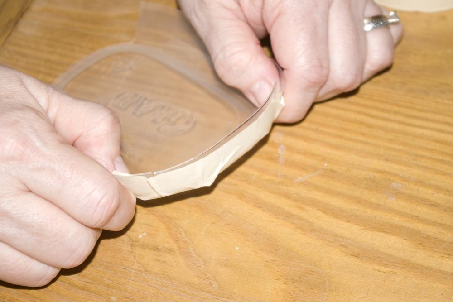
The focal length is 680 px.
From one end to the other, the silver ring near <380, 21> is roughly 0.02 meters.
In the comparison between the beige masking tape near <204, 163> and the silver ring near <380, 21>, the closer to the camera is the beige masking tape.
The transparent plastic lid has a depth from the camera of 0.38 meters.
